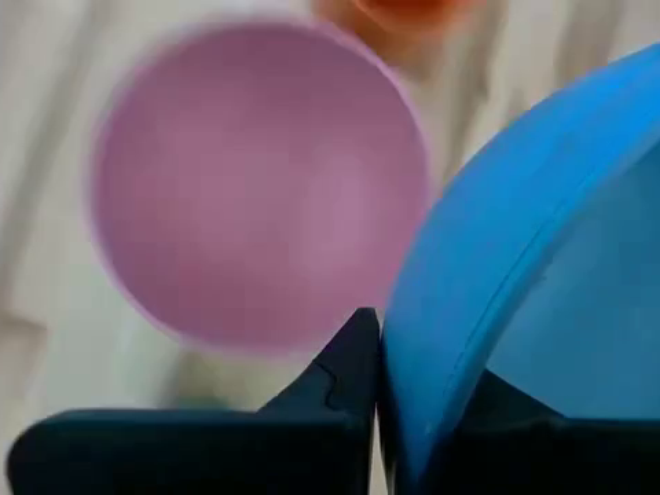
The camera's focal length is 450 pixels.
**Question:** What's the depth to the surface at column 233, row 387?
**Answer:** 277 mm

**Question:** What's the depth to the surface at column 398, row 345?
**Answer:** 77 mm

**Question:** What's the depth to the surface at column 576, row 341?
**Answer:** 131 mm

**Question:** What's the depth to the surface at column 615, row 378?
**Answer:** 135 mm

**Question:** What's the depth to the surface at column 583, row 167?
**Answer:** 60 mm

**Question:** What's the depth to the surface at column 473, row 136?
**Answer:** 330 mm

